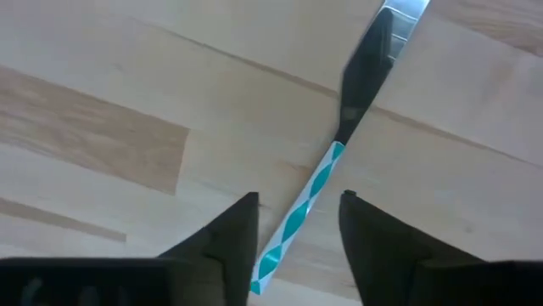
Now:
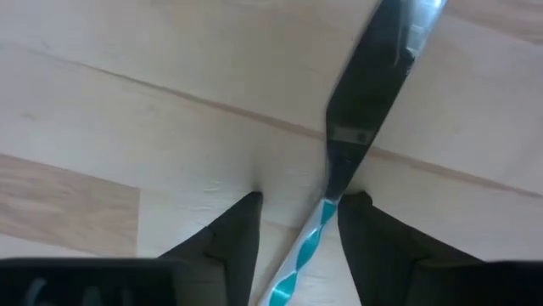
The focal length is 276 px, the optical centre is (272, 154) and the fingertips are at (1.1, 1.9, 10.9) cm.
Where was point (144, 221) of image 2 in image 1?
[188, 158]
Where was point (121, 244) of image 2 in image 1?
[165, 178]
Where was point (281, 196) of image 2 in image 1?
[299, 139]
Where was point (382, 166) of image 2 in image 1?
[377, 119]
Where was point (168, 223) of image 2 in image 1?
[210, 159]
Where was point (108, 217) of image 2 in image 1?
[159, 153]
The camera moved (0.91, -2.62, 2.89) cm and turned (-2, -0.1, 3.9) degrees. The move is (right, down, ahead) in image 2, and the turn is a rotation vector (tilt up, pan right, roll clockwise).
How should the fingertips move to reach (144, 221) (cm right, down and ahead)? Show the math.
Same point in image 1: (188, 158)
Lens distortion: small
With the camera's turn undone = (188, 158) rotated by (2, 0.1, -3.9) degrees = (189, 154)
Shift in y = 154 − 221 = -67 px
Pixels from centre = 154 − 154 = 0 px
Depth = (focal length × move down − pixels from centre × move ahead) / shift = (276 × (-2.62) − 0 × 2.89) / (-67) = (-723.12 − 0) / (-67) = -723.12 / (-67) = 10.8 cm
Right of the camera = (x − centre x) × depth / focal length = (144 − 272) × 10.8 / 276 = -5.0 cm
Down from the camera = (y − centre y) × depth / focal length = (221 − 154) × 10.8 / 276 = 2.6 cm
From the fingertips = (right, down, depth) − fingertips = (-5.0, 2.6, 10.8) − (1.1, 1.9, 10.9) = (-6.1, 0.7, -0.1) cm
Would the fingertips close on that exact spot? no
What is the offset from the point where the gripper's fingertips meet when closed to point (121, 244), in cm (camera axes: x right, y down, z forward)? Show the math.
Same point in image 1: (165, 178)
Lens distortion: small
With the camera's turn undone = (165, 178) rotated by (2, 0.1, -3.9) degrees = (167, 175)
Shift in y = 175 − 244 = -69 px
Pixels from centre = 175 − 154 = 21 px
Depth = (focal length × move down − pixels from centre × move ahead) / shift = (276 × (-2.62) − 21 × 2.89) / (-69) = (-723.12 − 60.69) / (-69) = -783.81 / (-69) = 11.4 cm
Right of the camera = (x − centre x) × depth / focal length = (121 − 272) × 11.4 / 276 = -6.2 cm
Down from the camera = (y − centre y) × depth / focal length = (244 − 154) × 11.4 / 276 = 3.7 cm
From the fingertips = (right, down, depth) − fingertips = (-6.2, 3.7, 11.4) − (1.1, 1.9, 10.9) = (-7.3, 1.8, 0.5) cm
Would the fingertips close on that exact spot? no
